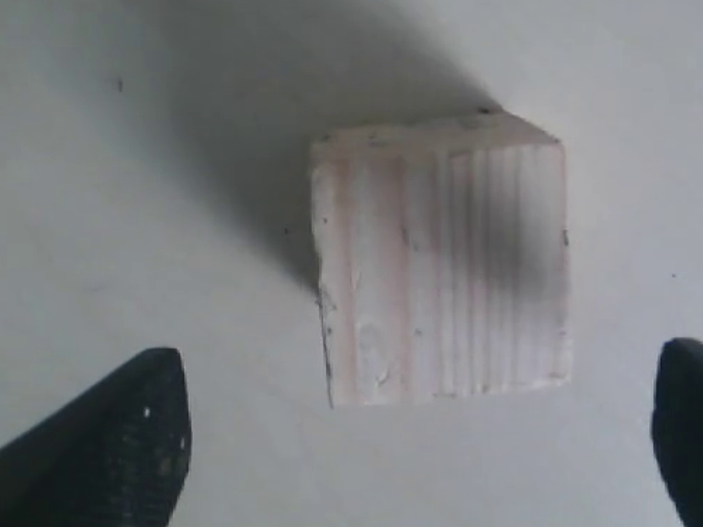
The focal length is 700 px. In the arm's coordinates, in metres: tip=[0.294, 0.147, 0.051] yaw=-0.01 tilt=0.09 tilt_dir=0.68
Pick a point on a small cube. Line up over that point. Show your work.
Small cube: at (438, 217)
Spot straight below the gripper: (414, 350)
Error right in the picture ≈ 0.004 m
Error up in the picture ≈ 0.027 m
Picture right, in the arm's axes = (cos(yaw), sin(yaw)) = (cos(-0.01), sin(-0.01)) = (1.000, -0.010)
Picture up, in the arm's axes = (-sin(yaw), cos(yaw)) = (0.010, 1.000)
Move = error right × picture right + error up × picture up = 0.004 × (1.000, -0.010) + 0.027 × (0.010, 1.000) = (0.004, 0.027) m
Target = tip + move = (0.294, 0.147) + (0.004, 0.027) = (0.298, 0.174) m
Distance to move = √(0.004² + 0.027²) = 0.027 m
Lined up before the move (within 0.02 m)? 0.027 ≥ 0.02, so no
